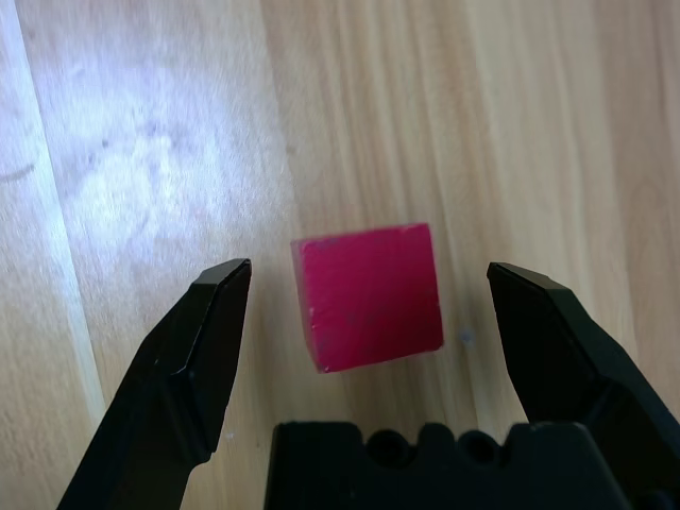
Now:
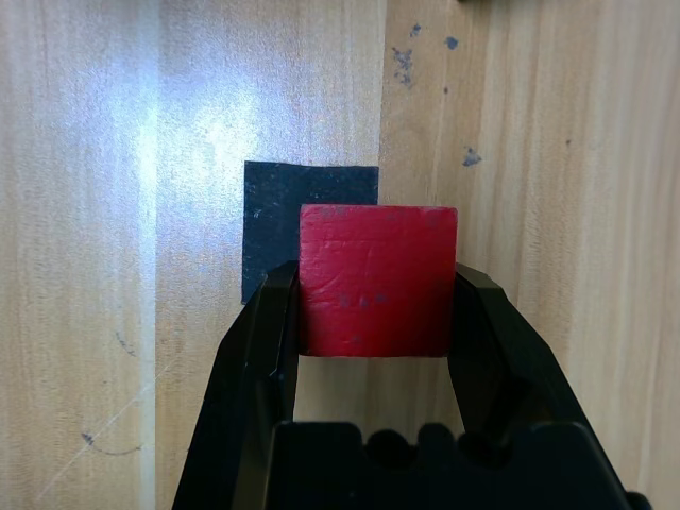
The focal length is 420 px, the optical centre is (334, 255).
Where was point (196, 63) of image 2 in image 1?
out of view
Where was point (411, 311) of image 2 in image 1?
moved
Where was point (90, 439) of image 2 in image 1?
out of view
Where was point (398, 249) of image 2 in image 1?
moved
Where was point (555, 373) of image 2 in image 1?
on the gripper
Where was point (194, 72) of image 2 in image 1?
out of view
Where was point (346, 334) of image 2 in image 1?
moved
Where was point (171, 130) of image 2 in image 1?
out of view
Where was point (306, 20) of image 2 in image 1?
out of view
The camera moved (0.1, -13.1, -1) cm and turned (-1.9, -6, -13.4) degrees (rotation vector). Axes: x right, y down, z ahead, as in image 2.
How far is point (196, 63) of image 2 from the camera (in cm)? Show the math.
In image 1: out of view, so can't triangulate
Depth ≈ 15.0 cm
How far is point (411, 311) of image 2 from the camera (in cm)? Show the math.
In image 1: it moved, so can't triangulate
Depth ≈ 11.8 cm
